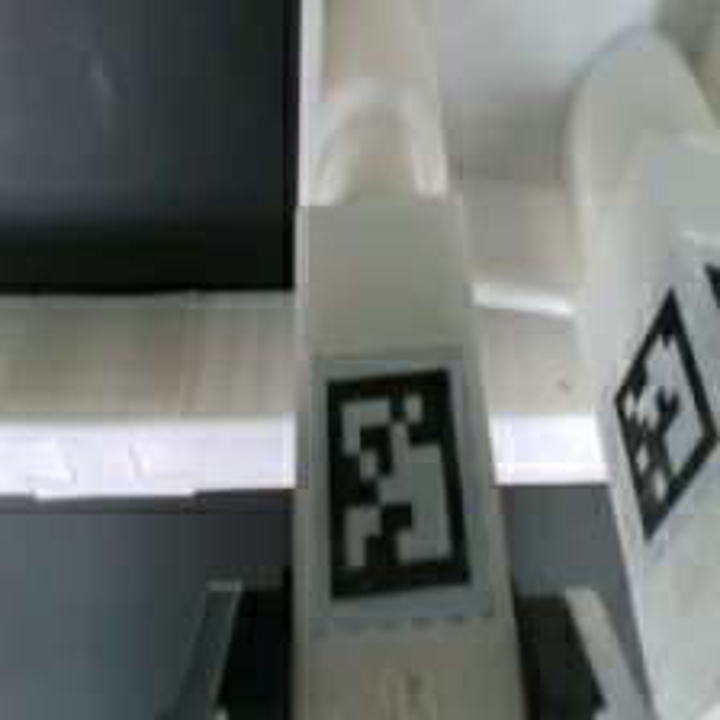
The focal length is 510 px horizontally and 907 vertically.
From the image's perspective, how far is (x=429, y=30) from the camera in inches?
4.88

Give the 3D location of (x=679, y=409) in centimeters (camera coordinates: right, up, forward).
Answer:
(5.5, -0.5, 8.9)

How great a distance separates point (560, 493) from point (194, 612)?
0.180 m

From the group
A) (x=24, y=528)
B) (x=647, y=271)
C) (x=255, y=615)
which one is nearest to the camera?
(x=255, y=615)

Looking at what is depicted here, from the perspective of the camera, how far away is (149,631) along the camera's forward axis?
10.49 inches

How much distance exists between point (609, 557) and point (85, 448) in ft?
0.727

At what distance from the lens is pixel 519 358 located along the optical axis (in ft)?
0.495

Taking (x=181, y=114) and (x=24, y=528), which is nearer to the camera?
(x=181, y=114)

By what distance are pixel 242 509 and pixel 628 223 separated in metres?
0.166

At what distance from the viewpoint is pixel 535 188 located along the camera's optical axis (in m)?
0.144

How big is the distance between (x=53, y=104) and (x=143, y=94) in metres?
0.024

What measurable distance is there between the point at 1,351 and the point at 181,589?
0.383ft

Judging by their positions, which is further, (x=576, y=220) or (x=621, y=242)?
(x=576, y=220)

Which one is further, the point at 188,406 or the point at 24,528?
the point at 24,528

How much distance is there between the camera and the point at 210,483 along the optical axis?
156mm

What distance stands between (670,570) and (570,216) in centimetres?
6.4

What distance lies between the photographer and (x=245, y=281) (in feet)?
0.534

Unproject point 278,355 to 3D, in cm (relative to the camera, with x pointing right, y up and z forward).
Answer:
(-2.6, 0.0, 15.3)

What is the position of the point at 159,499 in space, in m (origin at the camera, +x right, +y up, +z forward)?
(-0.087, -0.035, 0.215)

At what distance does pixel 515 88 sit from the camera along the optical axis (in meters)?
0.134

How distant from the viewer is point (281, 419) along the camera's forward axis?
0.145m

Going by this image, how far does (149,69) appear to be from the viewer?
13.1cm

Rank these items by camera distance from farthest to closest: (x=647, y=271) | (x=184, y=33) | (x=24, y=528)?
1. (x=24, y=528)
2. (x=184, y=33)
3. (x=647, y=271)
